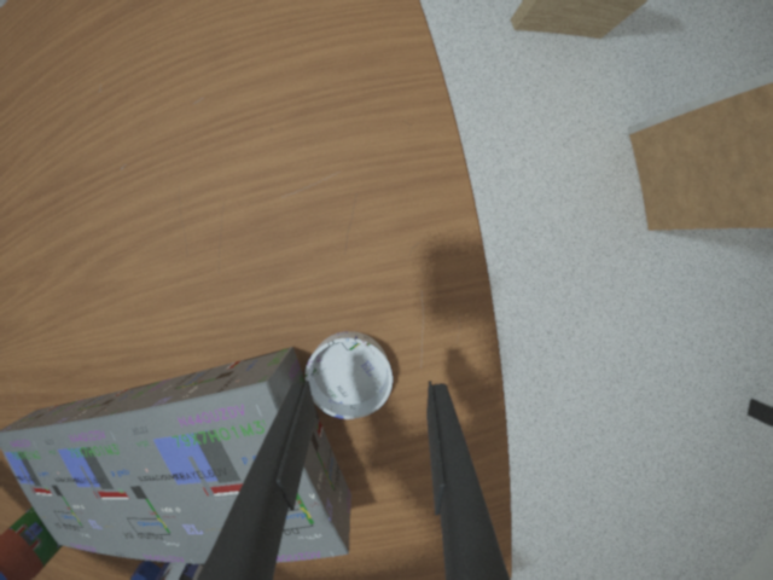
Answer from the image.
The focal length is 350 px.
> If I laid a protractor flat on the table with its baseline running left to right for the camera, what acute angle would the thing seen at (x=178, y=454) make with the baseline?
16 degrees
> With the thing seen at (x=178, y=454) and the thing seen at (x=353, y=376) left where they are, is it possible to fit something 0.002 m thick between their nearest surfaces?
yes
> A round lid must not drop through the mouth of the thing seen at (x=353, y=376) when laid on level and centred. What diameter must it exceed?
0.039 m
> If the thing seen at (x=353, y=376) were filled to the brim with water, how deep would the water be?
0.013 m
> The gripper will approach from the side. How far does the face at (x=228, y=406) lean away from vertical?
90 degrees
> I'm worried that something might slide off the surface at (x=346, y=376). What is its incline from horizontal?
0 degrees
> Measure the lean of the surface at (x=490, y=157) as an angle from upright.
90 degrees
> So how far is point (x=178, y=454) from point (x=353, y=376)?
0.097 m
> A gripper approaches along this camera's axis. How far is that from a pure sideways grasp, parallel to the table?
83 degrees
